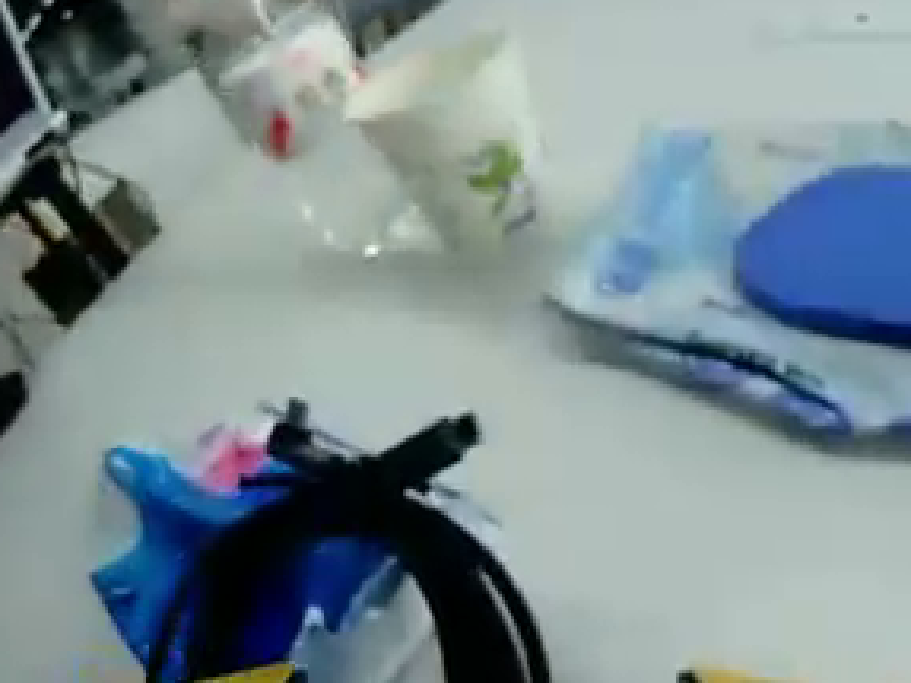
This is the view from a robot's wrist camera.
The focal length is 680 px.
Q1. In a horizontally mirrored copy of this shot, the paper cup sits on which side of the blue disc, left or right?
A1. Right.

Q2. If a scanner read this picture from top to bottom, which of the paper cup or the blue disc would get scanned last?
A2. The blue disc.

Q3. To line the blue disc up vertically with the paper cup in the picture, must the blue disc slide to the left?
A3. Yes.

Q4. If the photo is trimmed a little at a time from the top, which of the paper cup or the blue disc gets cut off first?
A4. The paper cup.

